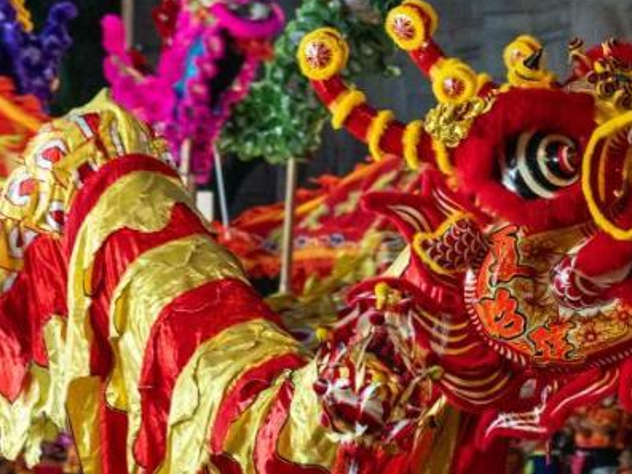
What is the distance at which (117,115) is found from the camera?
9.31 m

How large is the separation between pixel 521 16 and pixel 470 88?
19.3 metres

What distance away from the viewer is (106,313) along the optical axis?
344 inches

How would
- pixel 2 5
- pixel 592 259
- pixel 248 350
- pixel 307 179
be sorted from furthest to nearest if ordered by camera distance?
pixel 307 179 > pixel 2 5 > pixel 248 350 > pixel 592 259

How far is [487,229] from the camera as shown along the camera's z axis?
7307 millimetres

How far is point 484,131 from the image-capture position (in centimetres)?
716

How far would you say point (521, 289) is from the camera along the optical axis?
7.10 metres

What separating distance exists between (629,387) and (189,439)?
1.77 meters

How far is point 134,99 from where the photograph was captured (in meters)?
13.4

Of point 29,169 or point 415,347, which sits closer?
point 415,347

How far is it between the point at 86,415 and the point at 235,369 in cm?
91

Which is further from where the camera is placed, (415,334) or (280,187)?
(280,187)

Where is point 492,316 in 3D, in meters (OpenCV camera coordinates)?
(0.50, 0.23, 7.14)

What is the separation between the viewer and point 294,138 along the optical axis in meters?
13.8

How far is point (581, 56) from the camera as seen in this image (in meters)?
7.29

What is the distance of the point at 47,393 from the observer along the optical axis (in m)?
9.64

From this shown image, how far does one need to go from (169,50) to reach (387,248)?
1.57 m

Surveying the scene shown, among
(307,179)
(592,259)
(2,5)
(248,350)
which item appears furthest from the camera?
(307,179)

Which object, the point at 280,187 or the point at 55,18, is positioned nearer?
the point at 55,18

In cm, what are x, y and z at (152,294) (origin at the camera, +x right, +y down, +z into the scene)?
(-56, 20, 850)

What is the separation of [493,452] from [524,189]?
90cm

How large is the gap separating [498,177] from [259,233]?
367 inches

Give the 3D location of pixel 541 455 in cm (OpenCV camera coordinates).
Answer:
(170, 165, 1883)
